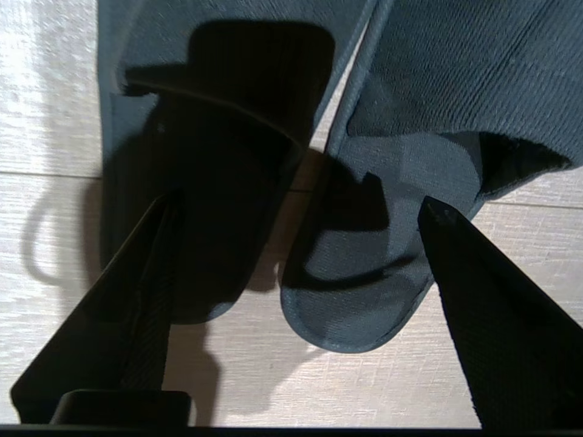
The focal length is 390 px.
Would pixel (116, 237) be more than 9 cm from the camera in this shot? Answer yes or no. Yes
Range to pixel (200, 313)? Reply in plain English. Approximately 22.2 cm.
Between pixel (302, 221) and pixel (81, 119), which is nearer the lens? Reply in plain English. It looks like pixel (81, 119) is nearer.
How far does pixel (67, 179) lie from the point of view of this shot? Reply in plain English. Depth: 18.3 cm.
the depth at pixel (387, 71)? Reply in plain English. 16.6 cm from the camera.
